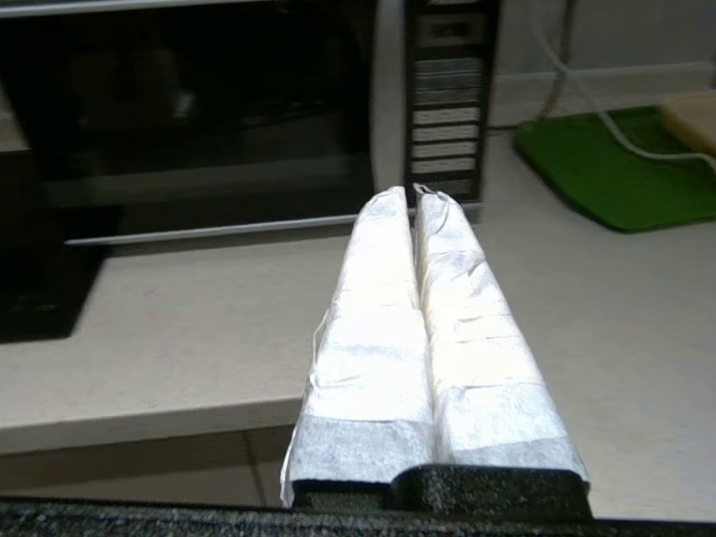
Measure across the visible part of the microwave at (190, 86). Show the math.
True span ≈ 47.4 cm
Endpoints: (7, 103), (493, 60)
Apparent span = √((493 − 7)² + (103 − 60)²) = 488 px
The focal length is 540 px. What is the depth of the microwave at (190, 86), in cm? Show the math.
Distance = focal length × true span ÷ apparent span = 540 × 47.4 ÷ 488 = 52.5 cm
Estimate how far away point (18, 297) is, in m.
0.580
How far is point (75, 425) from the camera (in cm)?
46.7
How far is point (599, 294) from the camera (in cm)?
57.0
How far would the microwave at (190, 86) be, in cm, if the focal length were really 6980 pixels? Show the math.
Distance = focal length × true span ÷ apparent span = 6980 × 47.4 ÷ 488 = 678.0 cm
